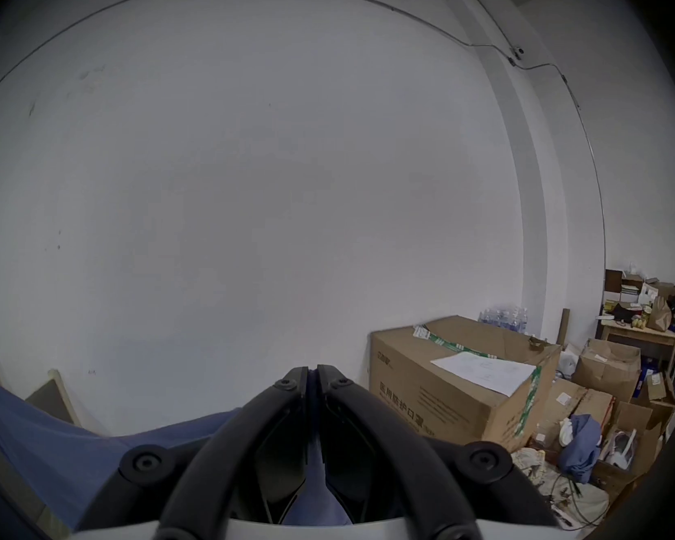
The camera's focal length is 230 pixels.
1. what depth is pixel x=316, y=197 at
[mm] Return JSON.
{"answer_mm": 822}
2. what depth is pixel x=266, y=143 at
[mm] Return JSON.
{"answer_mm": 742}
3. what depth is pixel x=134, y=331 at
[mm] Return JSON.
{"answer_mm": 609}
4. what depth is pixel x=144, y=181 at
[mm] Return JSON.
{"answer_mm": 590}
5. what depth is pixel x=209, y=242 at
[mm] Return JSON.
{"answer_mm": 700}
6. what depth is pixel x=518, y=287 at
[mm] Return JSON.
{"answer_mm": 1402}
